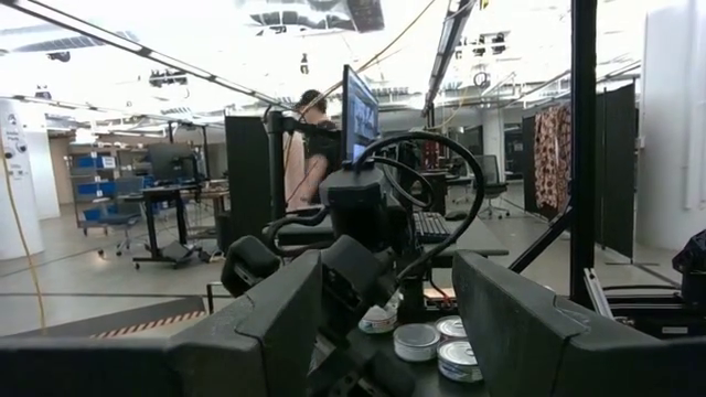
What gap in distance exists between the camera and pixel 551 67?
517.7 cm

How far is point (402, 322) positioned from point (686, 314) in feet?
1.871

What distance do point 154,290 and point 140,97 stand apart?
3.275m

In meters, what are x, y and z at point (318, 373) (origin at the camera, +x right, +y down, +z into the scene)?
(-0.028, 0.128, 0.266)

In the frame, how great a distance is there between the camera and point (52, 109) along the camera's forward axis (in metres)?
5.166

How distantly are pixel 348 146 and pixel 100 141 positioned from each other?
577.7 centimetres

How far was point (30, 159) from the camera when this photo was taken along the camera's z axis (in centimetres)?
500.5

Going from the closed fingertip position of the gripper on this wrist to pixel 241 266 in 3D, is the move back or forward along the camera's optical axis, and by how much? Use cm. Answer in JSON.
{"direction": "forward", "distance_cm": 19.3}

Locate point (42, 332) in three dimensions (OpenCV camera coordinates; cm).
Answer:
(-230.9, 96.3, 260.5)

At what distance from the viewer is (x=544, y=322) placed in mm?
63

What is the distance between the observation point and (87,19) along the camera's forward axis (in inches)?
129.16

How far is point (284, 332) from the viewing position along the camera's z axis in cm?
6.7

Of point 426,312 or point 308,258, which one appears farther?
point 426,312

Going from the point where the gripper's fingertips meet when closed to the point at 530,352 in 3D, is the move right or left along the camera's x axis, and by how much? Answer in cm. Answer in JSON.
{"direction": "right", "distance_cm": 2.3}

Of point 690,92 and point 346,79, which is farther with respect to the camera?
point 690,92

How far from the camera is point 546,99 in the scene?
210.44 inches

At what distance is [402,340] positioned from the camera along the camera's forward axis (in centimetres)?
64.2

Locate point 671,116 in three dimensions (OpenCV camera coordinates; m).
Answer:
(3.020, -0.819, 3.388)

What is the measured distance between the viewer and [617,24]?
12.856ft

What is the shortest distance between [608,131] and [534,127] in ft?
4.815

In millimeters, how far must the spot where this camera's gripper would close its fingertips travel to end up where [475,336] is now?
32

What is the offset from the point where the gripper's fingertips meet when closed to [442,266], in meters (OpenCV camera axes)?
(0.256, 0.179, 0.987)

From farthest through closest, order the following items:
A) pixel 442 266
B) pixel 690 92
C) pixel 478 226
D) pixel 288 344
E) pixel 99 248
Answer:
1. pixel 99 248
2. pixel 690 92
3. pixel 478 226
4. pixel 442 266
5. pixel 288 344

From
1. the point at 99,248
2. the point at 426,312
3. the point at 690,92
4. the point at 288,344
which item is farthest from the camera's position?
the point at 99,248

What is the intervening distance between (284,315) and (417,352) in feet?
2.011

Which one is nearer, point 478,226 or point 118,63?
point 478,226

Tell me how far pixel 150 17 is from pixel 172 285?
2645 millimetres
